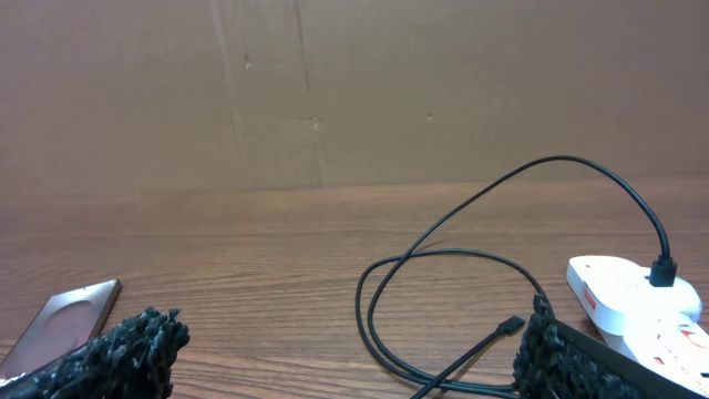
the depth at pixel [298, 68] in centimeters? A rough figure will do.
Answer: 58
Next, the distance between pixel [380, 376] and pixel [298, 68]. Report lengths in centimeters. A rough figure will do.
Answer: 47
Distance of pixel [201, 19] from the lens in centimeters? A rough figure will do.
Answer: 58
Pixel [228, 293] and pixel [661, 311]: distance in centimeters? A rough figure will do.
Answer: 40
how far away is pixel [556, 231] from the camera in this shot
Report lengths in centimeters. A rough figure will do.
Answer: 45
From pixel [201, 19], how far is pixel [556, 231] in centimeters? A rough figure will do.
Answer: 61
Looking at this photo, what's the depth of pixel [505, 149] in centimeters? A rough figure will do.
Answer: 58
